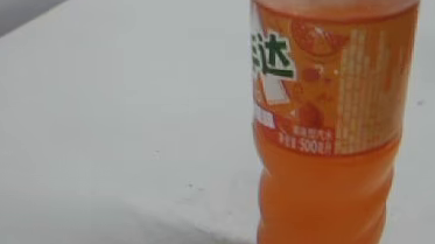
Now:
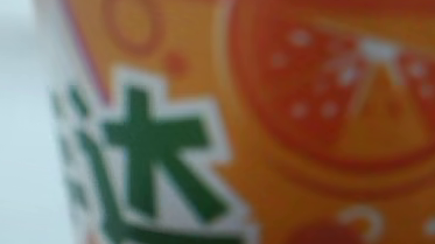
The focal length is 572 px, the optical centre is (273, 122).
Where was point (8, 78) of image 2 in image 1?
[199, 38]
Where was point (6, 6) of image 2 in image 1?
out of view
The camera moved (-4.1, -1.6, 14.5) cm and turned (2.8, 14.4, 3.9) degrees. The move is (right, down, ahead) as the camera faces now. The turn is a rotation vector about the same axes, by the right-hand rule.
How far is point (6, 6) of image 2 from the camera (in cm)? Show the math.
In image 1: out of view, so can't triangulate
Depth by eye ≈ 48.3 cm
